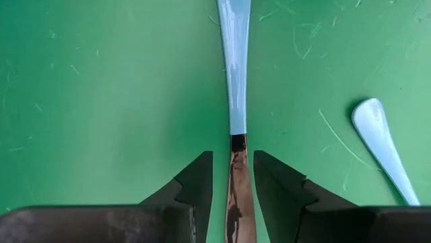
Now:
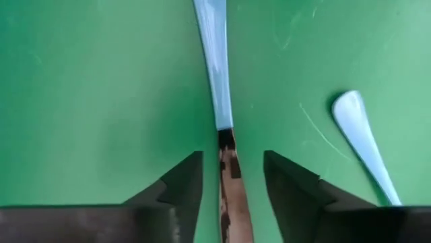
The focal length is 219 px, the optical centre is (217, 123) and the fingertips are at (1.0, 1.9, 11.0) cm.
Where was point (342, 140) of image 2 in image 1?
[362, 147]
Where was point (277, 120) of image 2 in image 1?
[295, 126]
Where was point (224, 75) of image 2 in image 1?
[241, 76]
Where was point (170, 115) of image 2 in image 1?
[186, 118]
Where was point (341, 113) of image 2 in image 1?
[361, 120]
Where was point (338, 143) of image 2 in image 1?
[357, 149]
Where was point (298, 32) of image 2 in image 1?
[318, 41]
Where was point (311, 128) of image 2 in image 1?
[330, 134]
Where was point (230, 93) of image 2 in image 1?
[246, 98]
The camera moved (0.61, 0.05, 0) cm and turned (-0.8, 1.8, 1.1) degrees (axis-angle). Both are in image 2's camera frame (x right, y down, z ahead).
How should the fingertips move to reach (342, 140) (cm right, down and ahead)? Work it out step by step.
In image 1: (362, 147)
Lens distortion: small
Corrected for the turn = (362, 147) rotated by (0.8, -1.8, -1.1) degrees = (353, 141)
Parallax in x = 353 - 342 = 11 px
Pixels from centre = 353 - 217 = 136 px
Depth = (focal length · move right - pixels from centre · move ahead) / parallax = (219 · 0.61 - 136 · 0) / 11 = (133.59 - 0) / 11 = 133.59 / 11 = 12.1 cm
Right of the camera = (x - centre x) · depth / focal length = (342 - 217) · 12.1 / 219 = 6.9 cm
Down from the camera = (y - centre y) · depth / focal length = (140 - 123) · 12.1 / 219 = 0.9 cm
Offset = (right, down, depth) - fingertips = (6.9, 0.9, 12.1) - (1.0, 1.9, 11.0) = (5.9, -1.0, 1.1) cm
Between the fingers? no
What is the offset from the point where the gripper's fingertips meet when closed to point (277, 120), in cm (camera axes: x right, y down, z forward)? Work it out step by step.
In image 1: (295, 126)
Lens distortion: small, but the parallax is too slight for a reliable depth
Depth by eye ≈ 12.2 cm
Right of the camera = (x - centre x) · depth / focal length = (277 - 217) · 12.2 / 219 = 3.3 cm
Down from the camera = (y - centre y) · depth / focal length = (120 - 123) · 12.2 / 219 = -0.2 cm
Offset = (right, down, depth) - fingertips = (3.3, -0.2, 12.2) - (1.0, 1.9, 11.0) = (2.3, -2.1, 1.2) cm
Between the fingers? no
